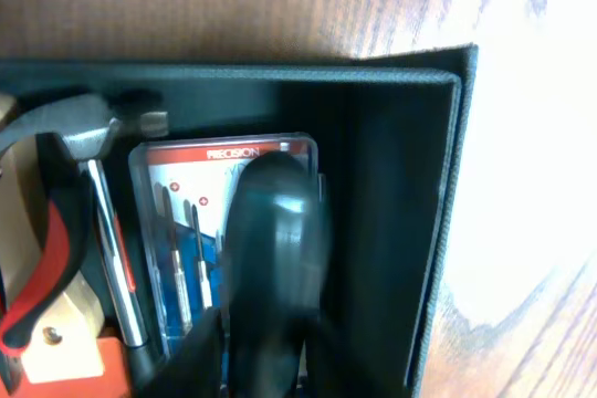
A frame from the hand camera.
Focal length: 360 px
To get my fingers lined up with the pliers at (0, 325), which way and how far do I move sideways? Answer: 0.103 m left
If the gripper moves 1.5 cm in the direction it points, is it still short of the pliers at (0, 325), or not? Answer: yes
